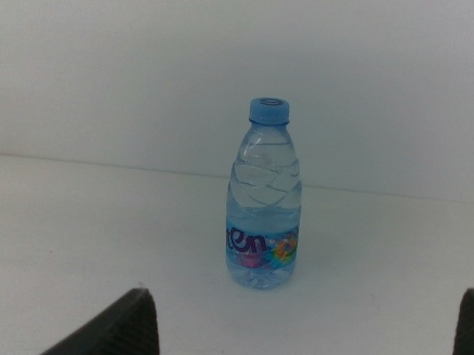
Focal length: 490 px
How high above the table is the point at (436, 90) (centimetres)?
14.9
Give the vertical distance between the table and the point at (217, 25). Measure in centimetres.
19.5
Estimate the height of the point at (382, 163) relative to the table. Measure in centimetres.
4.6
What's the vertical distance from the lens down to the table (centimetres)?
26.9
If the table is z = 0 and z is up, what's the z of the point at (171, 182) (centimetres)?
0.0
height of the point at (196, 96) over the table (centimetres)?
10.6
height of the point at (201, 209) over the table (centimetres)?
0.0
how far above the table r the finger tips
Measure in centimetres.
19.1
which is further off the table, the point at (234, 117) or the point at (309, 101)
point at (309, 101)
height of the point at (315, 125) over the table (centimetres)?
8.6
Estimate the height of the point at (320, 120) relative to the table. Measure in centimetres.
9.4
